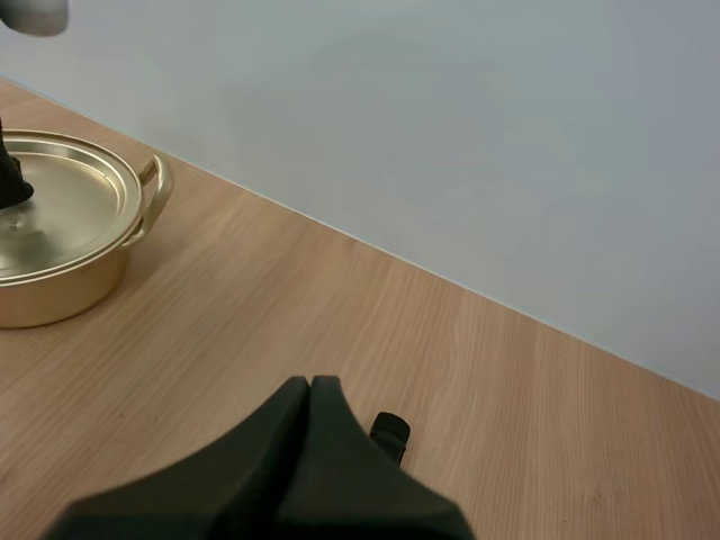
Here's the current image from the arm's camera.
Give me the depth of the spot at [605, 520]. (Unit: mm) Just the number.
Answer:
322
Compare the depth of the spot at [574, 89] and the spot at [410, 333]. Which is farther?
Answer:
spot at [410, 333]
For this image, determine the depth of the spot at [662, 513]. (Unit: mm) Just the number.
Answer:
339
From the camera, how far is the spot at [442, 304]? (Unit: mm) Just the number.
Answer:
438
